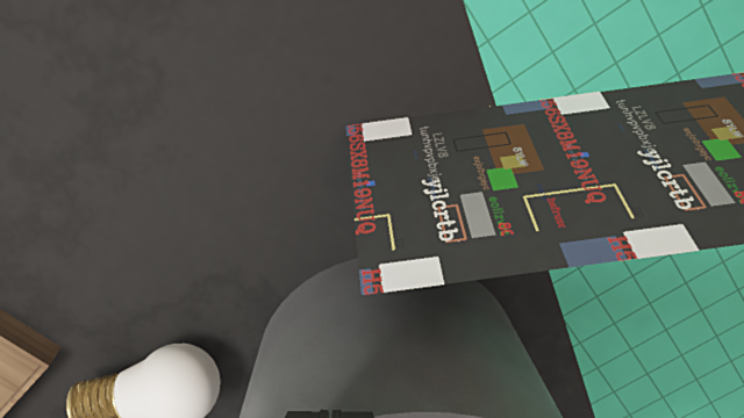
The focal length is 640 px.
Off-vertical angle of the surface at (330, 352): 3 deg
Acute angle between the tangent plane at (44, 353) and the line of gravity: 0 deg
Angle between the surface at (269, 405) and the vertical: 3 deg
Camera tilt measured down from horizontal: 66 deg
